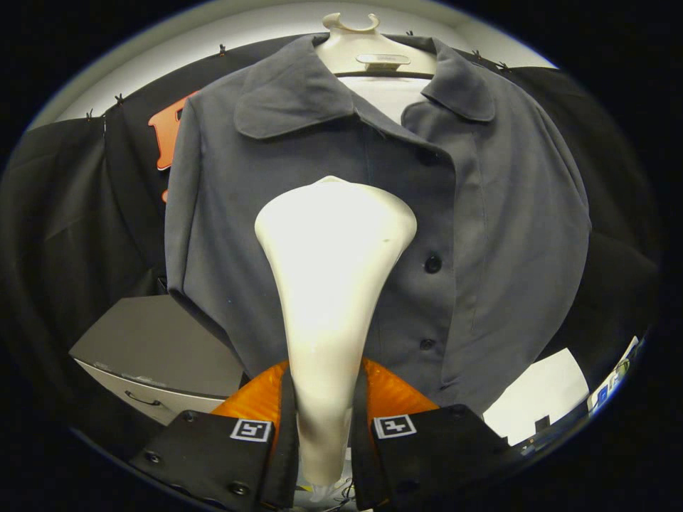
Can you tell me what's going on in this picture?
A gripper with orange fingers holds a smooth cream-coloured object that is wide at the top and narrow below, in front of a dark grey jacket on a hanger, with black curtains behind.
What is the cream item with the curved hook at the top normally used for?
It is used for hanging up clothes.
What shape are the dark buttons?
Round
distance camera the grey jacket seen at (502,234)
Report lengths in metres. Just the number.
0.194
